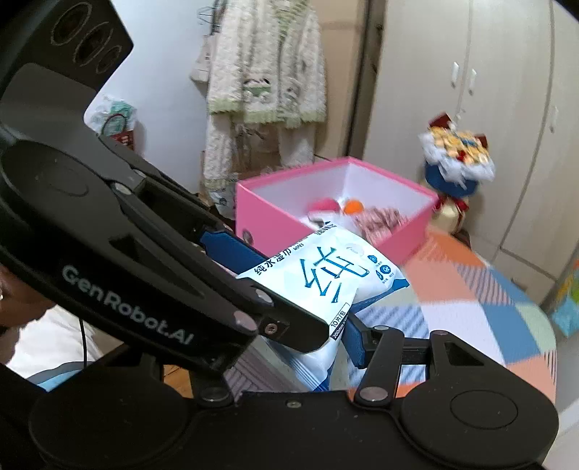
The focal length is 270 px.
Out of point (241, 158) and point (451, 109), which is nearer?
point (451, 109)

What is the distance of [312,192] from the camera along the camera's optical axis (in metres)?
0.490

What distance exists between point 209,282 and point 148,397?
0.035 metres

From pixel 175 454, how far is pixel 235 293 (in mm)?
46

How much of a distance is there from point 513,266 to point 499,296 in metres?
0.719

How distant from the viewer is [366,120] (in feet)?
3.717

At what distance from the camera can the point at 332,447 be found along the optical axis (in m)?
0.041

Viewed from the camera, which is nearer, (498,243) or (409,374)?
(409,374)

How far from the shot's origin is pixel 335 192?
551 mm

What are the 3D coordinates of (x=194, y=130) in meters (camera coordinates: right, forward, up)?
(-0.593, 1.437, 0.761)

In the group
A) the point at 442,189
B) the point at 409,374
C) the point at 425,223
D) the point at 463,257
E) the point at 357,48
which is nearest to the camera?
the point at 409,374

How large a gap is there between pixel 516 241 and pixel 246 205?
107.7 centimetres

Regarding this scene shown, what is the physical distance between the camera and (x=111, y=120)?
0.956 metres

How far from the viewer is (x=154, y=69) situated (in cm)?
103.8

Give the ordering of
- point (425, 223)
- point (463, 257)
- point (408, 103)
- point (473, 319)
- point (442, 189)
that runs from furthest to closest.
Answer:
point (408, 103) → point (442, 189) → point (463, 257) → point (425, 223) → point (473, 319)

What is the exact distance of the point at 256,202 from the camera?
0.337m

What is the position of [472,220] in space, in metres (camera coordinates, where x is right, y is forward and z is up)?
(0.732, 0.916, 0.142)

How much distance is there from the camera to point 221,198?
1412 millimetres

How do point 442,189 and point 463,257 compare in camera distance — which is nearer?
point 463,257

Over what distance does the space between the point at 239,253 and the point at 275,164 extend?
1416mm

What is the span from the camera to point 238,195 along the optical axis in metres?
0.362

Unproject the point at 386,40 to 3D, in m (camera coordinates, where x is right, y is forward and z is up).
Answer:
(0.376, 0.773, 0.860)

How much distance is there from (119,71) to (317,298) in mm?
1509
